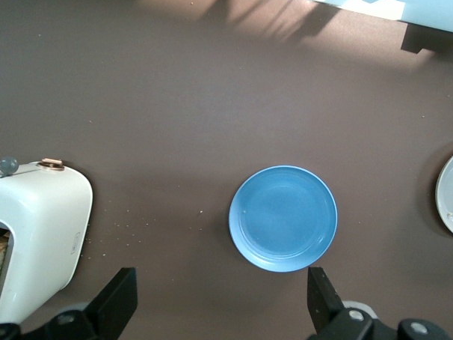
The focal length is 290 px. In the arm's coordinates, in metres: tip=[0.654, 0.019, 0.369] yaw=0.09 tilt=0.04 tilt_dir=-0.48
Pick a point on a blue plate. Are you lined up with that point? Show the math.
Blue plate: at (282, 212)
Where the gripper would land: (229, 174)
Error right in the image ≈ 0.099 m
Error up in the image ≈ -0.074 m
Image right, in the arm's axes = (cos(yaw), sin(yaw)) = (cos(0.09), sin(0.09)) = (0.996, 0.090)
Image up, in the arm's axes = (-sin(yaw), cos(yaw)) = (-0.090, 0.996)
Move = error right × image right + error up × image up = 0.099 × (0.996, 0.090) + (-0.074) × (-0.090, 0.996) = (0.105, -0.065) m
Target = tip + move = (0.654, 0.019) + (0.105, -0.065) = (0.759, -0.046) m
Distance to move = √(0.105² + (-0.065)²) = 0.123 m
Lined up (within 0.02 m)? 0.123 ≥ 0.02, so no
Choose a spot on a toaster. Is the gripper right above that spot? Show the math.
Toaster: at (45, 197)
Where the gripper would land: (229, 174)
Error right in the image ≈ -0.249 m
Error up in the image ≈ -0.003 m
Image right, in the arm's axes = (cos(yaw), sin(yaw)) = (cos(0.09), sin(0.09)) = (0.996, 0.090)
Image up, in the arm's axes = (-sin(yaw), cos(yaw)) = (-0.090, 0.996)
Move = error right × image right + error up × image up = -0.249 × (0.996, 0.090) + (-0.003) × (-0.090, 0.996) = (-0.248, -0.025) m
Target = tip + move = (0.654, 0.019) + (-0.248, -0.025) = (0.406, -0.006) m
Distance to move = √((-0.248)² + (-0.025)²) = 0.249 m
Lined up (within 0.02 m)? 0.249 ≥ 0.02, so no
